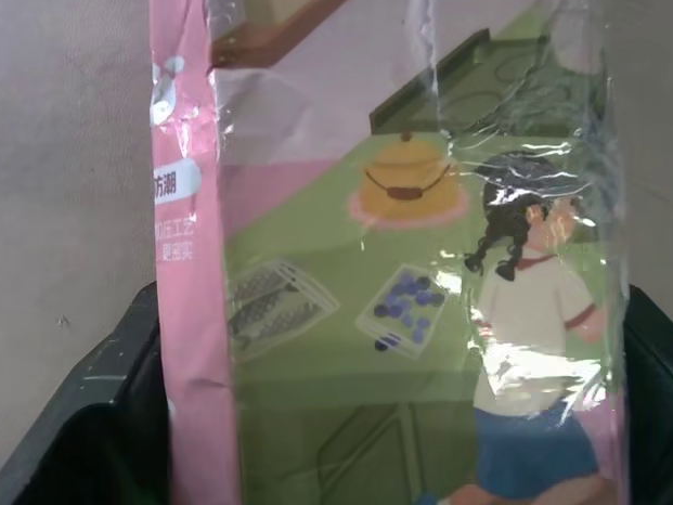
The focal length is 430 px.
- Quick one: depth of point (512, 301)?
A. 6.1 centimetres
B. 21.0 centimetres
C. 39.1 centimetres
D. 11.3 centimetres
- A
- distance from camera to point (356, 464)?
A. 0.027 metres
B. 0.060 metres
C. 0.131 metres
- B
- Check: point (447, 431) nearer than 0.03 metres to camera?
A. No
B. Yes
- A
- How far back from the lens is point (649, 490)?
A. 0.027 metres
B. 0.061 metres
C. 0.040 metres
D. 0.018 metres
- B
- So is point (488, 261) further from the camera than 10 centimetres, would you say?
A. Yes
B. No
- B
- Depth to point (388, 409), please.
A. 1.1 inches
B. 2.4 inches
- B
